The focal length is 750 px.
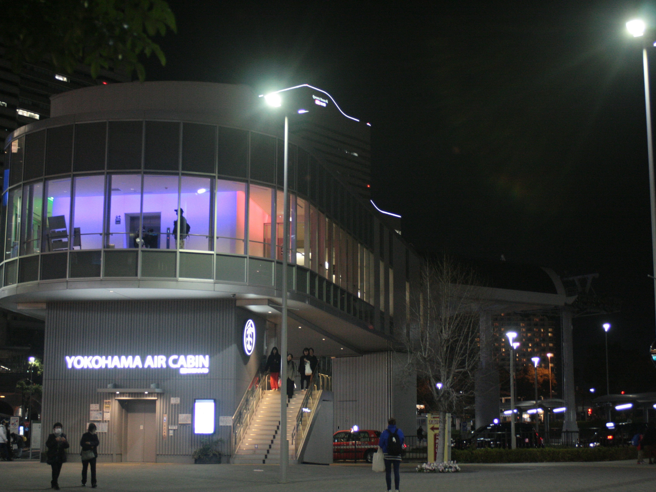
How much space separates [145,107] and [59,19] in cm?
2254

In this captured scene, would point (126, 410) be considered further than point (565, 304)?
No

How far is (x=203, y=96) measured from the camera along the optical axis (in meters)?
29.6

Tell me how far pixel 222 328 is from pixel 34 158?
954cm

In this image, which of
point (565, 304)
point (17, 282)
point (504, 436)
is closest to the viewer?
point (17, 282)

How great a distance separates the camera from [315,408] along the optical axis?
3029 cm

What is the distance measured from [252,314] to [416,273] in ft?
68.9

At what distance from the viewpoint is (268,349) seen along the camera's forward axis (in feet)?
114

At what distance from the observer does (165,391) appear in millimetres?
28349

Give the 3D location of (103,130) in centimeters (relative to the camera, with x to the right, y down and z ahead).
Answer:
(-821, -422, 2755)

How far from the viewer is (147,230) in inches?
1065

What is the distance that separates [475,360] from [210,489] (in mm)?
18867

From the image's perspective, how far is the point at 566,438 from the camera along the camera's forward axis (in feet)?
131

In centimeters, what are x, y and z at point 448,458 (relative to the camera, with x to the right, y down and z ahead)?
(427, 751, 2642)

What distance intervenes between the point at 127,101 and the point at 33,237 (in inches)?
245

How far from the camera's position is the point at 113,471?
2381cm

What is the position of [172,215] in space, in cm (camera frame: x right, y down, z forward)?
(-563, -111, 2720)

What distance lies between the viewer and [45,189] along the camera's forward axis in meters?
27.9

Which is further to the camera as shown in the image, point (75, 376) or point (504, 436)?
point (504, 436)

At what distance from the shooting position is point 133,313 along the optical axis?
29.1m

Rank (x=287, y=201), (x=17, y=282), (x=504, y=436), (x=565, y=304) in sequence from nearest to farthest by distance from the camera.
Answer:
(x=287, y=201), (x=17, y=282), (x=504, y=436), (x=565, y=304)

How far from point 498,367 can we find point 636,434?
24.2 metres
